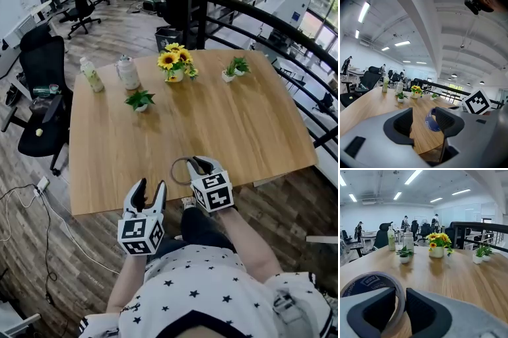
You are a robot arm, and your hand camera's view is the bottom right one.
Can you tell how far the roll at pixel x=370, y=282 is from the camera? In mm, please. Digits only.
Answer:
103
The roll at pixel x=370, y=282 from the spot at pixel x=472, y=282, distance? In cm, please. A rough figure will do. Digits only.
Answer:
38
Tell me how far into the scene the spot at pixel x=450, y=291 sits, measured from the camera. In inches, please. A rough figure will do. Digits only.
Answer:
11
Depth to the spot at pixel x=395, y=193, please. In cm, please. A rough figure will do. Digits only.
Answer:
438
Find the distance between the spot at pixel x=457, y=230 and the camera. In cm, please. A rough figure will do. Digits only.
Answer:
121
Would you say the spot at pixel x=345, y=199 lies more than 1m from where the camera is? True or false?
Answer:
true
